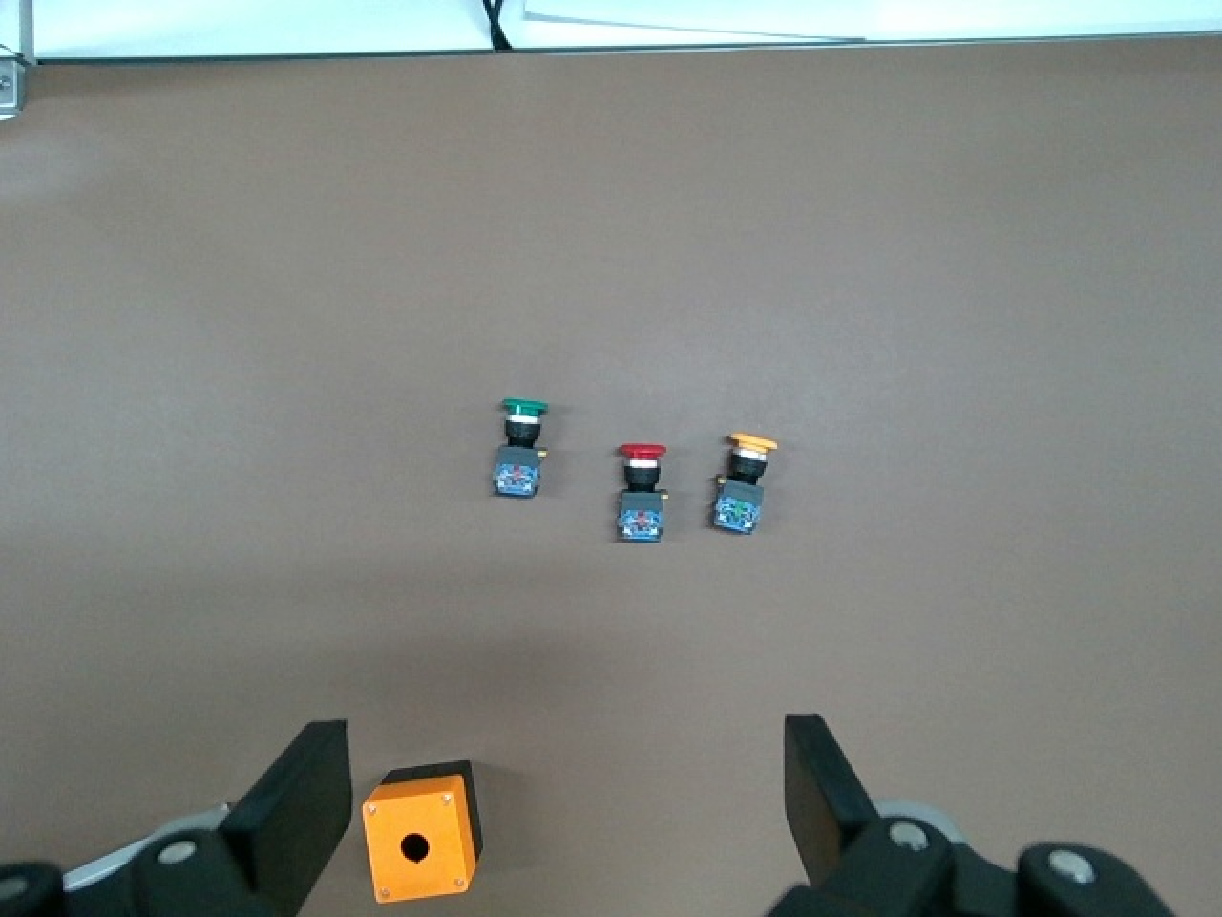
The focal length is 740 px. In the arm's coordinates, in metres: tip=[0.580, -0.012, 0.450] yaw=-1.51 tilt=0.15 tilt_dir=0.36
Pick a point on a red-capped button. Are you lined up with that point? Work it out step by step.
Red-capped button: at (638, 449)
Going straight down, the gripper lands at: (622, 545)
Gap right in the image ≈ 0.015 m
Gap up in the image ≈ 0.080 m
Image right, in the arm's axes = (cos(yaw), sin(yaw)) = (cos(-1.51), sin(-1.51)) = (0.061, -0.998)
Image up, in the arm's axes = (-sin(yaw), cos(yaw)) = (0.998, 0.061)
Move = gap right × image right + gap up × image up = 0.015 × (0.061, -0.998) + 0.080 × (0.998, 0.061) = (0.081, -0.010) m
Target = tip + move = (0.580, -0.012) + (0.081, -0.010) = (0.661, -0.022) m
Distance to move = √(0.081² + (-0.010)²) = 0.082 m
Lined up (within 0.02 m)? 0.082 ≥ 0.02, so no
